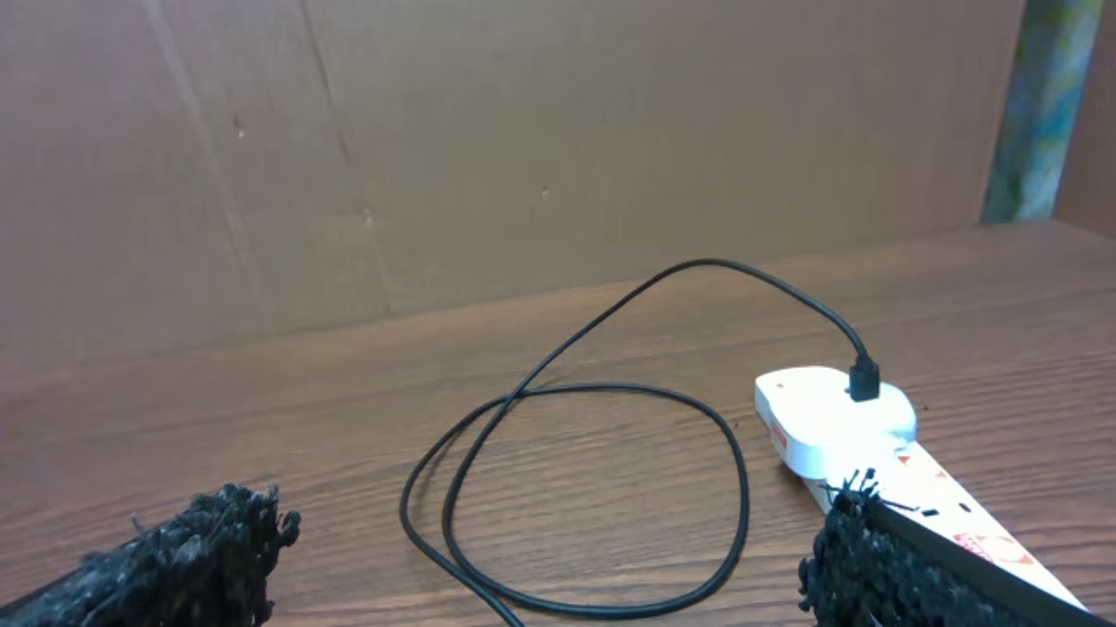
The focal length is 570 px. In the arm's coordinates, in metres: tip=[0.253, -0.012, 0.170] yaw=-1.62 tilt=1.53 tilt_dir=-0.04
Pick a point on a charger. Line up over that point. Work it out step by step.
Charger: at (515, 399)
Where the gripper would land: below the image
Gap right in the image ≈ -0.064 m
Gap up in the image ≈ 0.322 m
Image right, in the arm's axes = (cos(yaw), sin(yaw)) = (cos(-1.62), sin(-1.62)) = (-0.049, -0.999)
Image up, in the arm's axes = (-sin(yaw), cos(yaw)) = (0.999, -0.049)
Move = gap right * image right + gap up * image up = -0.064 * (-0.049, -0.999) + 0.322 * (0.999, -0.049) = (0.325, 0.048) m
Target = tip + move = (0.253, -0.012) + (0.325, 0.048) = (0.578, 0.036) m
Distance to move = sqrt(0.325^2 + 0.048^2) = 0.329 m
Lined up before moving (within 0.02 m)? 0.329 >= 0.02, so no
